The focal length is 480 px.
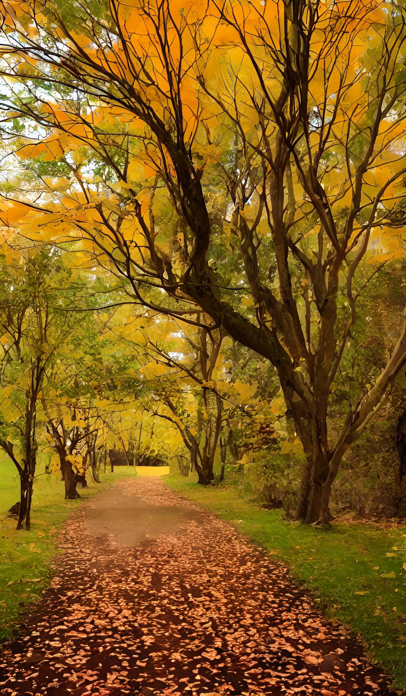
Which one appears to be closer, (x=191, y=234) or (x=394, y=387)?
(x=191, y=234)

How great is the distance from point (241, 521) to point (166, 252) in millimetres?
4949

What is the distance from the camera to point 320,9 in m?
3.95

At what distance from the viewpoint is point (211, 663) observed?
10.4 ft

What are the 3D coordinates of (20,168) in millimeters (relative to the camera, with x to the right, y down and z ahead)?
(-2216, -2187, 5816)

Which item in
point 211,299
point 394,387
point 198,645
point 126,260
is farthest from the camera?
point 394,387

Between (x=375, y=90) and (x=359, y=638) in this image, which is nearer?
(x=359, y=638)

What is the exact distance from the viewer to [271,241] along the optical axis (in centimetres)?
774

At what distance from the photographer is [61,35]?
360 centimetres

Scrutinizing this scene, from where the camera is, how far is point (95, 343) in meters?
9.99

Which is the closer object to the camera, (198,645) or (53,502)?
(198,645)

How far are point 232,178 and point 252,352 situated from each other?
7716 mm

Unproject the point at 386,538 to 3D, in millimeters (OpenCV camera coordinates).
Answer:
(2410, 2493, 6262)

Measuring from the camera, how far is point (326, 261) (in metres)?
6.44

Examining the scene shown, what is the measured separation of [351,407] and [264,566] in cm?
263

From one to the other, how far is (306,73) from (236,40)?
61 cm

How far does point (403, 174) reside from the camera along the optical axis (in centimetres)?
496

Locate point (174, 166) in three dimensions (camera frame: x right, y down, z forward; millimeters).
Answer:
(-247, -1554, 4086)

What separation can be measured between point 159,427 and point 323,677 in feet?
65.9

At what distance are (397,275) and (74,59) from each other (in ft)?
21.3

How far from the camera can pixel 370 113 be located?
455 centimetres

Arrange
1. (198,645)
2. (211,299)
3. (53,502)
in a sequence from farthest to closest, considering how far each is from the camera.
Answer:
(53,502), (211,299), (198,645)

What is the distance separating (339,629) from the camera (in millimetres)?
3711
